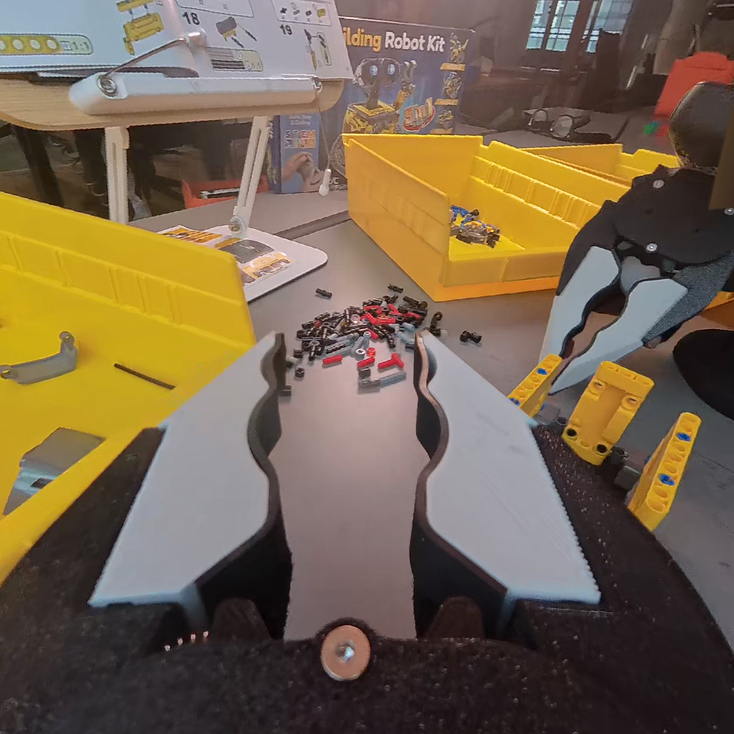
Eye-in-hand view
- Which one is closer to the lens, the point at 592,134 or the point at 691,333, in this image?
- The point at 691,333
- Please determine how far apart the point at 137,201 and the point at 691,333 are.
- Approximately 93.8 inches
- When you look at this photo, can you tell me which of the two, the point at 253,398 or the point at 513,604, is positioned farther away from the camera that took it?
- The point at 253,398
